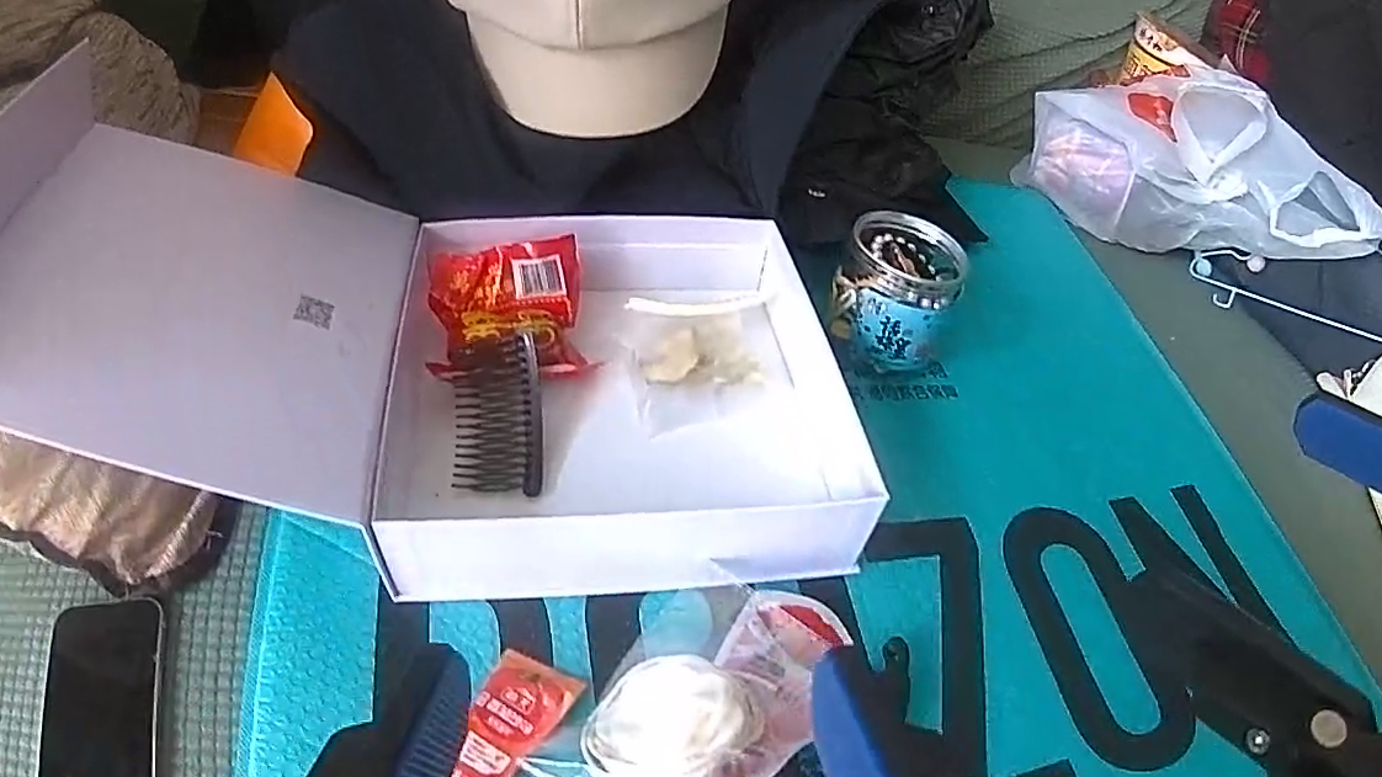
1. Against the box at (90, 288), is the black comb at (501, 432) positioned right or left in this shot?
right
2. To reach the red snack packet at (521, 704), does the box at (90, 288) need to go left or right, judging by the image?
right
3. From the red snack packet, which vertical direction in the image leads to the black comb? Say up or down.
up
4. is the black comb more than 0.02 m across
Yes.
